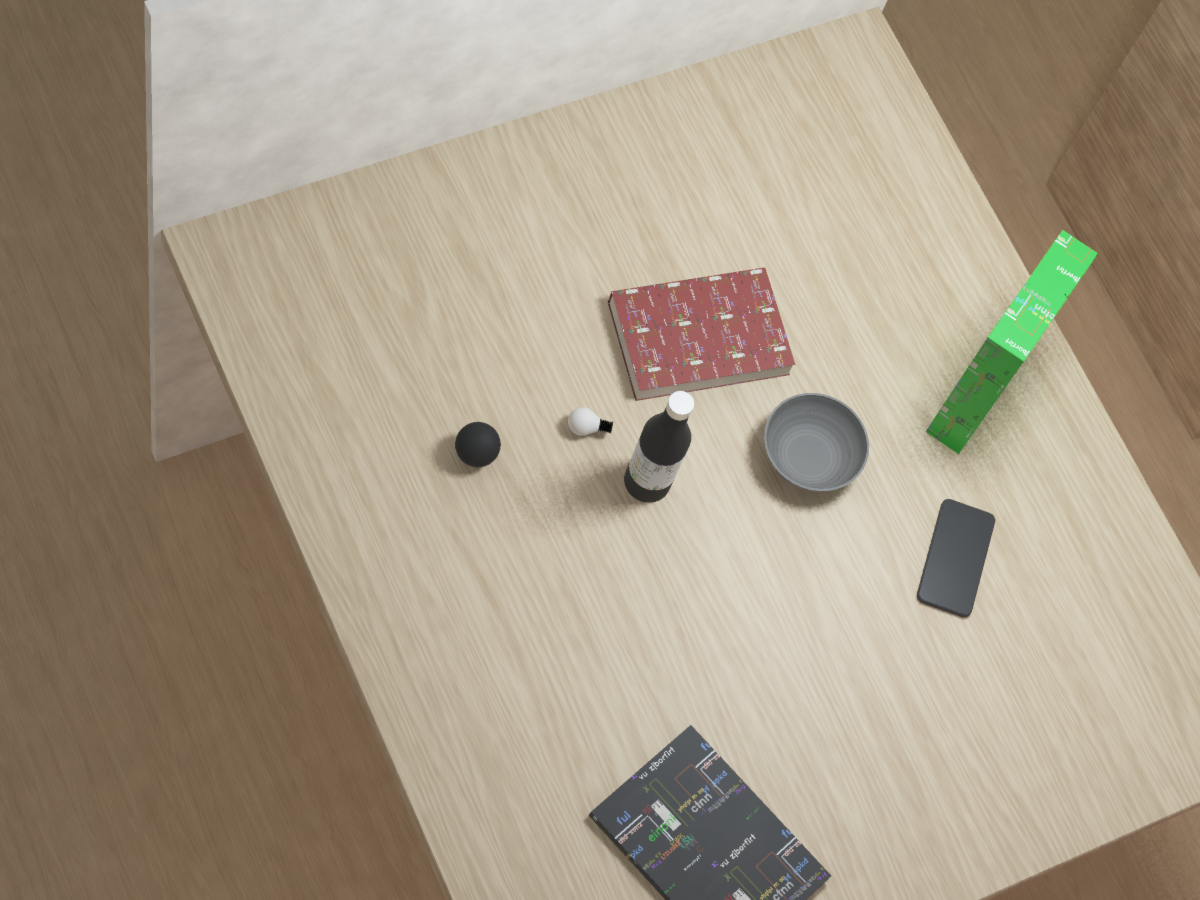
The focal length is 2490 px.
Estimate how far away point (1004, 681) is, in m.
3.09
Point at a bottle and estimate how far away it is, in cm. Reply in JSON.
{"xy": [660, 450], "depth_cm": 298.3}
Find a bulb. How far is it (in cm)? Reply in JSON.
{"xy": [587, 422], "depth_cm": 311.0}
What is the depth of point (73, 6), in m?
4.12
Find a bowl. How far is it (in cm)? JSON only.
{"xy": [816, 442], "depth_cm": 318.1}
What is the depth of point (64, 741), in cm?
361.3
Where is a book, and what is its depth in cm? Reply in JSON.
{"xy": [700, 333], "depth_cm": 318.9}
